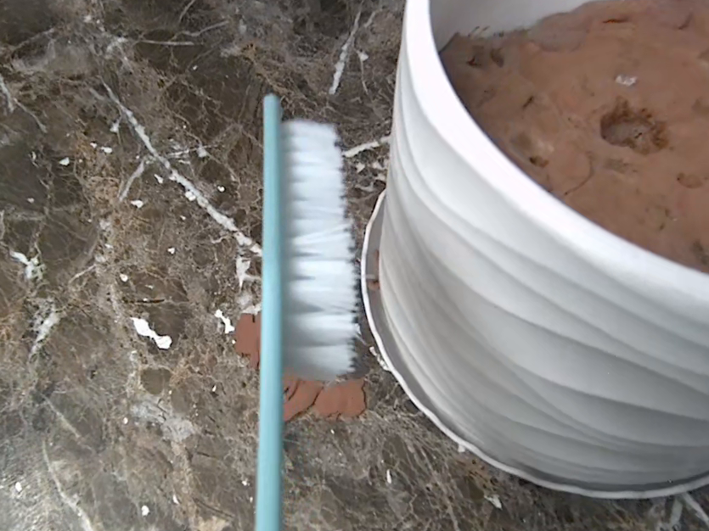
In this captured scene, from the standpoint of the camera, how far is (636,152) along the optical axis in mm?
237

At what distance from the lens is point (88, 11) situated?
466 mm

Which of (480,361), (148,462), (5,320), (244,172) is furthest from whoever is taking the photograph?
(244,172)

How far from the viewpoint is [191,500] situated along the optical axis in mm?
275

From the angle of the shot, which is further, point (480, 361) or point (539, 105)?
point (539, 105)

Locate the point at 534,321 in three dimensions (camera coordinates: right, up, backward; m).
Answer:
(0.051, -0.016, -0.178)

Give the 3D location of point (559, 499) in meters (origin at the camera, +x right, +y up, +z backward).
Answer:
(0.096, -0.107, -0.288)

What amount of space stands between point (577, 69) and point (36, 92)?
374 millimetres

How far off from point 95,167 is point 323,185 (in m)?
0.306

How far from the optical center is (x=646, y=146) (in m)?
0.239

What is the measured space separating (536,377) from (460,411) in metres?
0.069

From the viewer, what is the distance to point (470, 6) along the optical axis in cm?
25.6

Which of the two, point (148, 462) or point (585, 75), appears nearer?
point (585, 75)

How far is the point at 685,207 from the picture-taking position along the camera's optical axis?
223 mm

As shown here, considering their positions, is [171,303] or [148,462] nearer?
[148,462]

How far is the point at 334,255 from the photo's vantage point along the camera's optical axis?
0.411 feet

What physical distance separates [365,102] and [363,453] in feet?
0.764

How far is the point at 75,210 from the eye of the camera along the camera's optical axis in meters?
0.363

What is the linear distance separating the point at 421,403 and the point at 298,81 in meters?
0.244

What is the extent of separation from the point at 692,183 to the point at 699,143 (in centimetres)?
1.8

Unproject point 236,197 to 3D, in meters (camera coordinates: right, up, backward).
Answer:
(-0.080, 0.041, -0.373)

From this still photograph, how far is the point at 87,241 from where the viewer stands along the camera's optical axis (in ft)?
1.151

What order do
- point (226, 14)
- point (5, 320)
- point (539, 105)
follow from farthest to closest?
1. point (226, 14)
2. point (5, 320)
3. point (539, 105)
